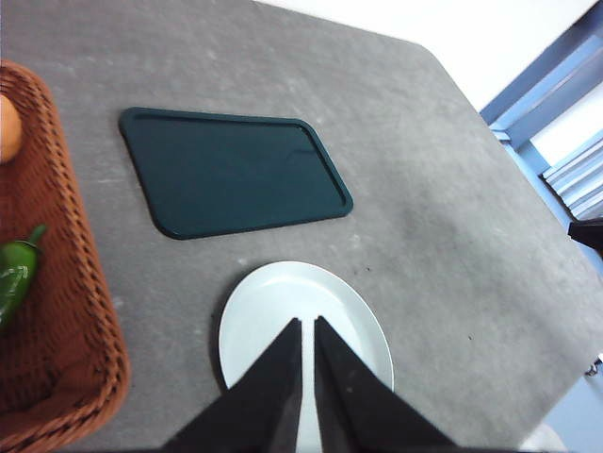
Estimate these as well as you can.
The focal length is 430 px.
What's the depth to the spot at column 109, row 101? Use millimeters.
About 470 millimeters

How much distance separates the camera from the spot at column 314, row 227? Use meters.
About 0.526 meters

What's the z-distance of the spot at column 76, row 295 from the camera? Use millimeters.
About 289 millimeters

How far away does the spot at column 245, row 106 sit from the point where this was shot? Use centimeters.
About 59.5 centimeters

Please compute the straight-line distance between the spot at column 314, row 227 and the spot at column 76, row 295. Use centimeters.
About 29.1 centimeters

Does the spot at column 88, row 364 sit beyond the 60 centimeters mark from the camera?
Nope

